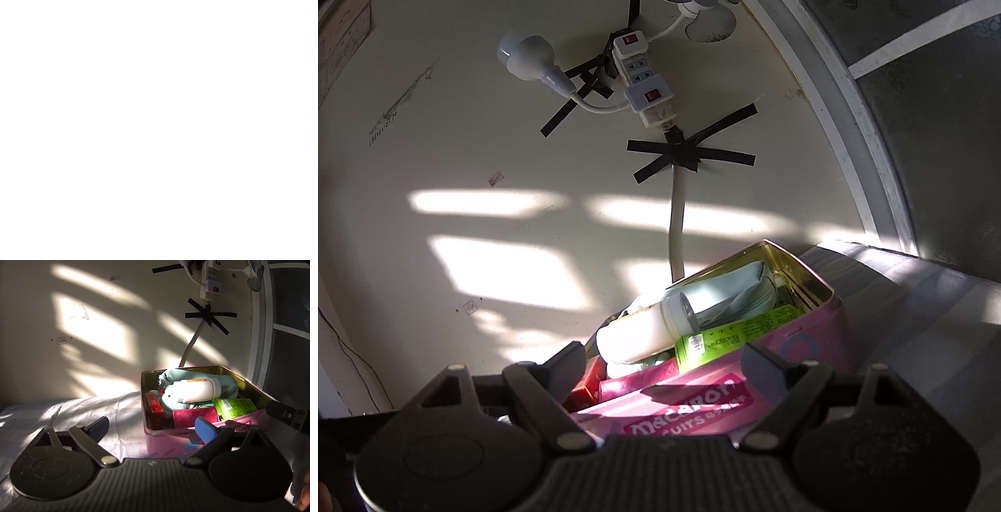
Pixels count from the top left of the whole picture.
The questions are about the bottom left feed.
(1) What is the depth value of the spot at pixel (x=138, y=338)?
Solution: It's about 44.2 cm away.
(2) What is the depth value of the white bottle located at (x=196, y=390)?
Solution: It's about 29.8 cm away.
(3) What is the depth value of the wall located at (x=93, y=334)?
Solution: It's about 40.8 cm away.
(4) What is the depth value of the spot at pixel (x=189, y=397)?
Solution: It's about 30.0 cm away.
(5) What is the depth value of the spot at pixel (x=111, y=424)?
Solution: It's about 34.5 cm away.
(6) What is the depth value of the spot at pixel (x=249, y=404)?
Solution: It's about 28.8 cm away.
